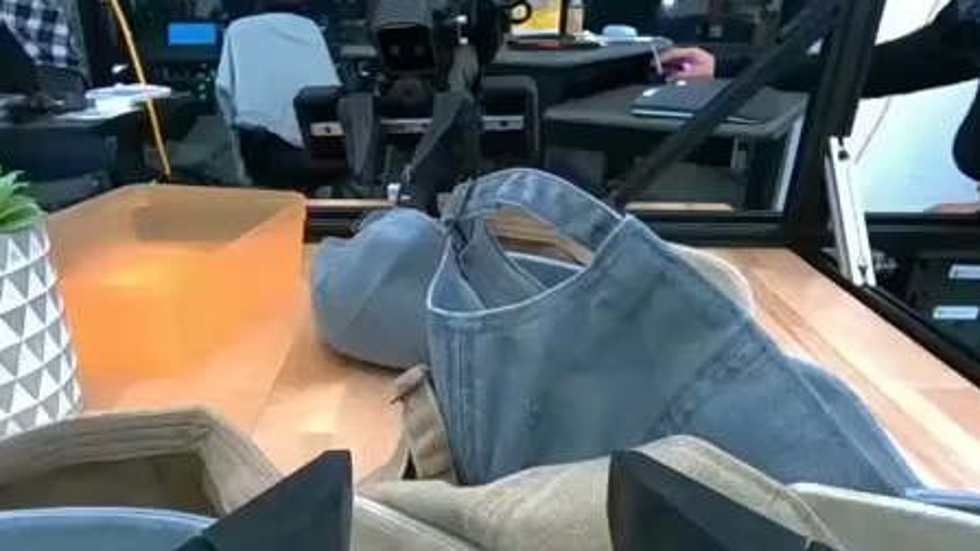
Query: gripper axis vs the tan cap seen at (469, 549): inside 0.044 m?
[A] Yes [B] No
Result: B
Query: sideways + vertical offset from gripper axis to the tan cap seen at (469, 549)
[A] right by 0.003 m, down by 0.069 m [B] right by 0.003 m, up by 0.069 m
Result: A
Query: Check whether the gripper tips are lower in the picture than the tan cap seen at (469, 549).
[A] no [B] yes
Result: A
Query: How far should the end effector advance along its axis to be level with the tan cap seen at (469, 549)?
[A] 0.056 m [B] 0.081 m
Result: B
